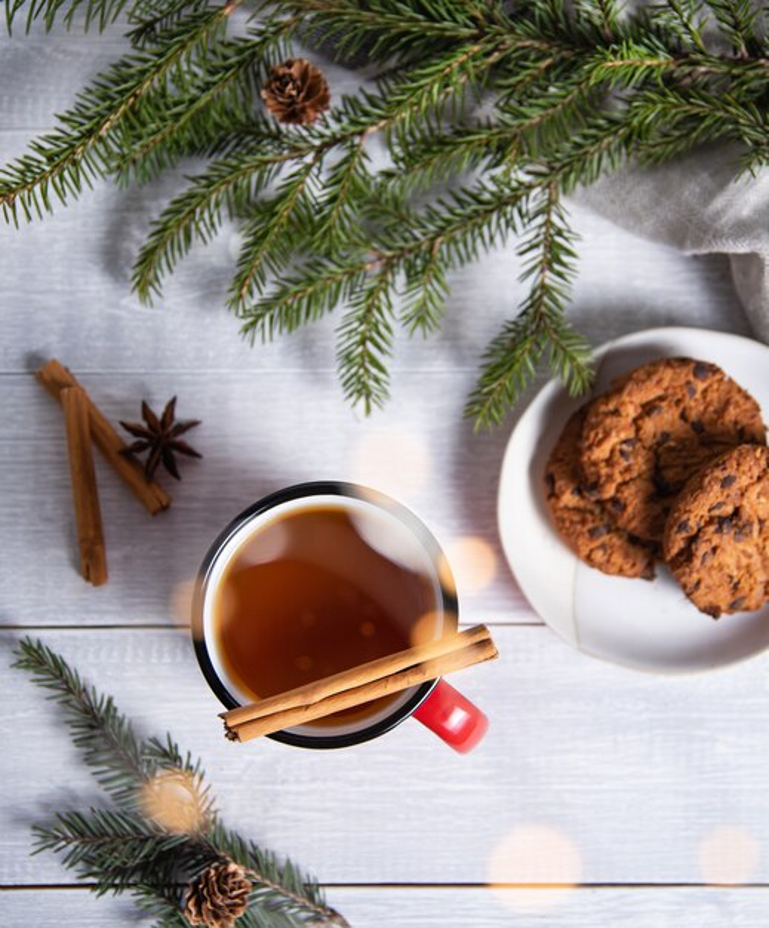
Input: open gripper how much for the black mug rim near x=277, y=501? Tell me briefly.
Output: Around 0.085 m, I'd say.
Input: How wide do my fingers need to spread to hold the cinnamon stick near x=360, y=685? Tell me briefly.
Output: 0.011 m, roughly.
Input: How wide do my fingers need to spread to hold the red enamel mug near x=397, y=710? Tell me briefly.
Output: Just about 0.084 m.
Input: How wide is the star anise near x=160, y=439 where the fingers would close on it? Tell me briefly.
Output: Roughly 0.029 m.
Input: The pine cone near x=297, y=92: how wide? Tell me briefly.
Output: Probably around 0.022 m.
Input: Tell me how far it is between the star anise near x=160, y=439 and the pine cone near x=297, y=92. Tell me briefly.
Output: It comes to 0.132 m.
